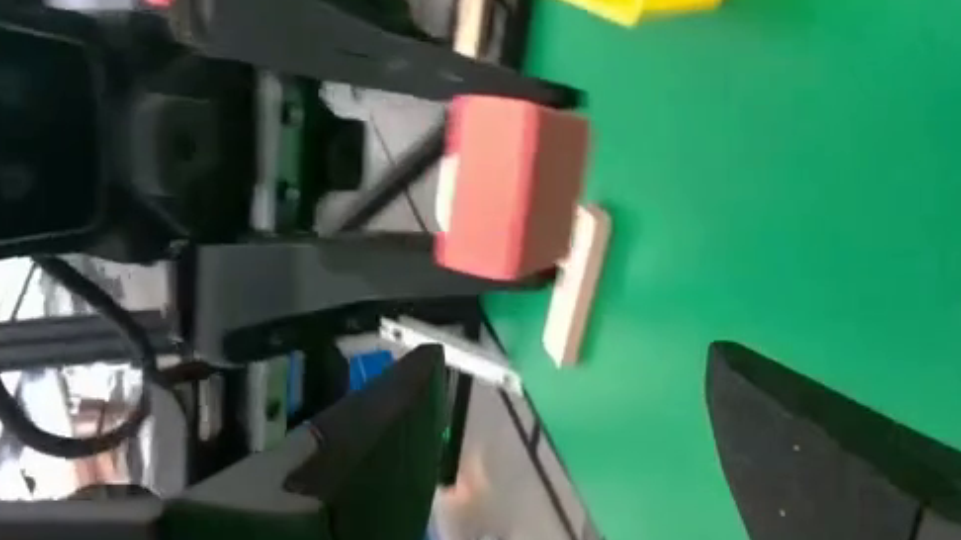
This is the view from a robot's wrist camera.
### Operator question: how far should I jog the arm left/right and up/down to center on the block at (519, 139)?
0.4 inches to the left / 1.5 inches up

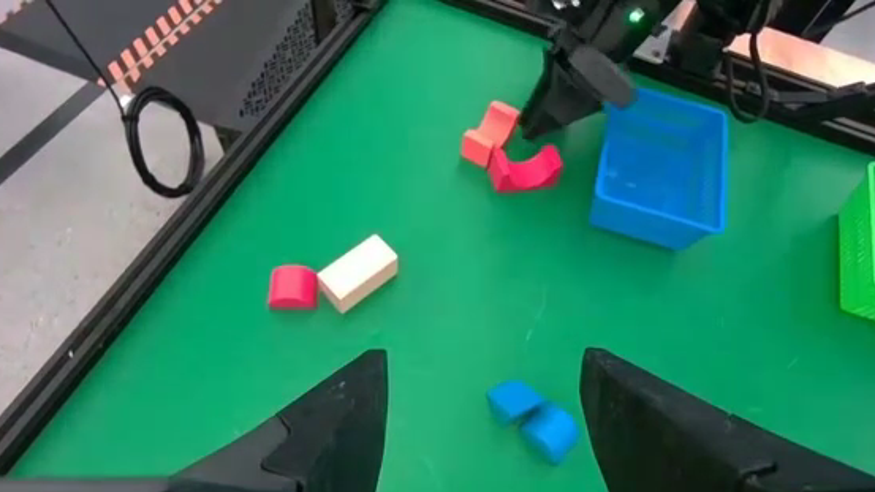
### Operator question: how far should I jog the arm left/right and up/down to center on the small blue block at (551, 427)?
2.8 inches to the right / 6.5 inches down

